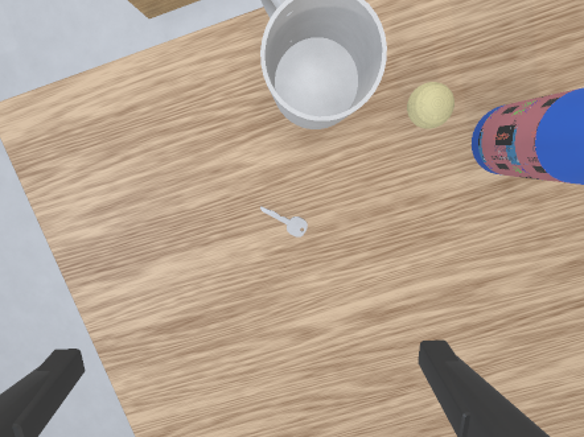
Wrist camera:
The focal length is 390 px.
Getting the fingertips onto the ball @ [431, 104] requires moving 138 mm right, 73 mm up and 244 mm forward.
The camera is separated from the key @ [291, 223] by 395 mm.
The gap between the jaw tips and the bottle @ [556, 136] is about 250 mm.
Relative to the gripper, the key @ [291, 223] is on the right.
